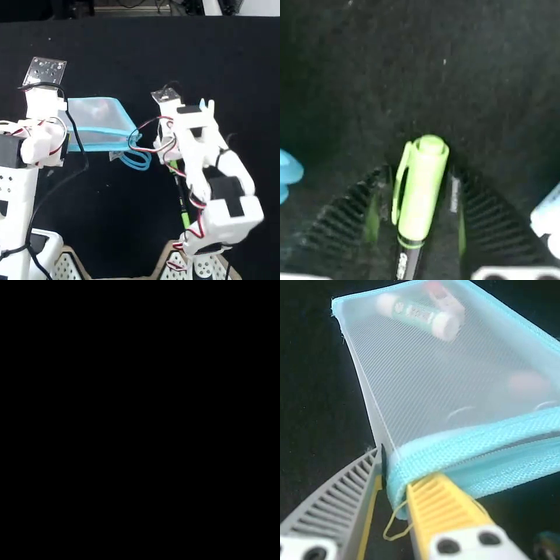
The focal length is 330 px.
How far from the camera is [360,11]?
0.094 metres

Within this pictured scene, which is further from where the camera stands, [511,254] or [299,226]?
[299,226]

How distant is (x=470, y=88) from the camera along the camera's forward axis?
4.07 inches

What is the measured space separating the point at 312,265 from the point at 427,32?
0.231 ft

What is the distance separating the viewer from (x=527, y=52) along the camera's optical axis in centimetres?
9.7

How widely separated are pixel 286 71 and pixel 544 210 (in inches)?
3.92

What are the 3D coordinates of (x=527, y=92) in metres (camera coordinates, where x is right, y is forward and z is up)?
(0.034, 0.103, 0.015)

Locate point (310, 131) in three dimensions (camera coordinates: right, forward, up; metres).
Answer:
(-0.039, 0.115, 0.003)

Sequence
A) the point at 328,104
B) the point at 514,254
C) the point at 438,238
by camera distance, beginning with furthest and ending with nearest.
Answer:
the point at 438,238 → the point at 328,104 → the point at 514,254

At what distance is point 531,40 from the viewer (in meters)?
0.095

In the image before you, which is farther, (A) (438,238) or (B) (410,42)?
(A) (438,238)

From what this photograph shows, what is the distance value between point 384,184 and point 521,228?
1.81 inches

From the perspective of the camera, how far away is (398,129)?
0.369 ft

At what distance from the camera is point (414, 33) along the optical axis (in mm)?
96

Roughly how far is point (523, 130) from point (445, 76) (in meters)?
0.032

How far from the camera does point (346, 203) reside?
0.104 metres

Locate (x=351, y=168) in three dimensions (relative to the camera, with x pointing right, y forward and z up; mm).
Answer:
(-25, 123, -11)

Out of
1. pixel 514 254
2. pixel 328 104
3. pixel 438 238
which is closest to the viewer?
pixel 514 254

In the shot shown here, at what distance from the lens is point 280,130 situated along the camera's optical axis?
116mm

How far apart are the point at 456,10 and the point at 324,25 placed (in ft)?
0.128

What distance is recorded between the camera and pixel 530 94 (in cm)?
10.3

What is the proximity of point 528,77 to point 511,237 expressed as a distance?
0.048 meters

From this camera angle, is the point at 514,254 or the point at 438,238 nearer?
the point at 514,254
